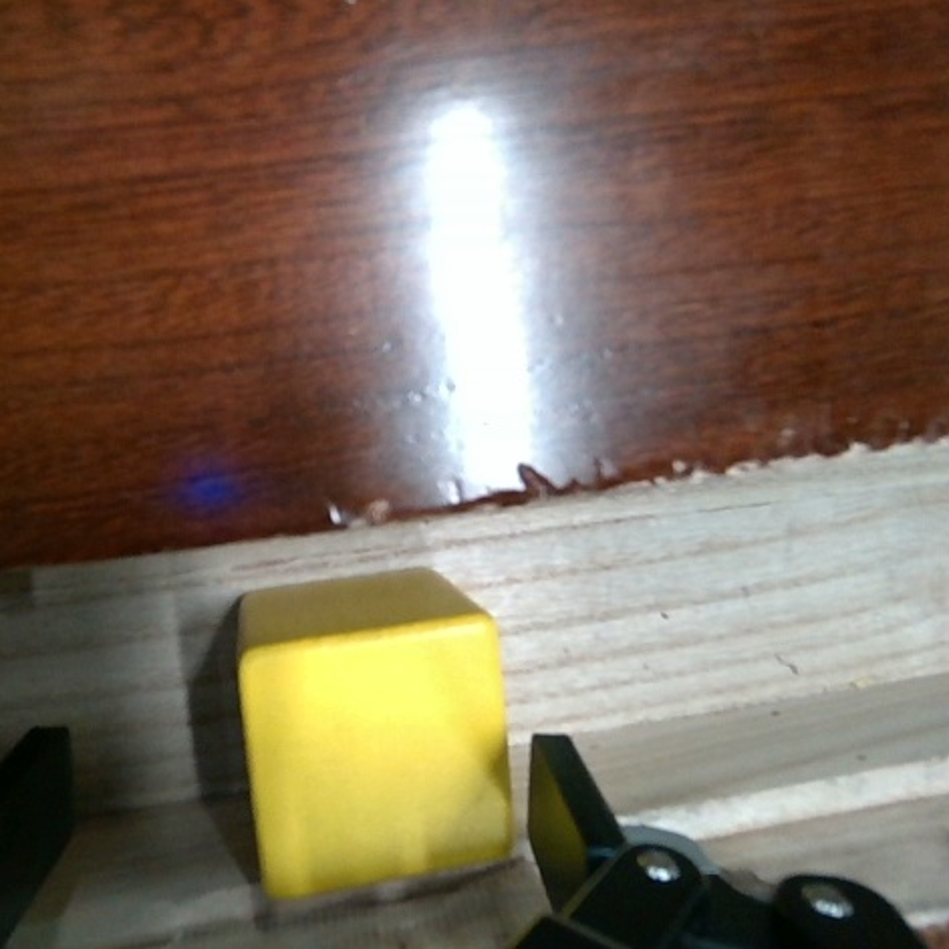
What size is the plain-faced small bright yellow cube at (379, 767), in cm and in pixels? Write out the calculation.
True size: about 6.2 cm
Opposite edges: (359, 578), (392, 876)
Size in the image = sqrt((392 - 359)^2 + (876 - 578)^2) = 300 px
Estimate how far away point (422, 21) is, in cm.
10.0
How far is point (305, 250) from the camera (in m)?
0.100
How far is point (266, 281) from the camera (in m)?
0.100
